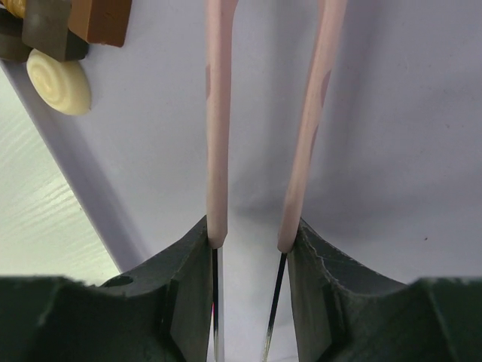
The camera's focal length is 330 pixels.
Going by the picture, should the tray located at column 441, row 195 be shifted left or right to make it less off-centre? left
After a pan to centre the tray located at column 441, row 195 that goes twice as far as needed, on which side of centre does the tray located at column 441, row 195 end up, left or right? left
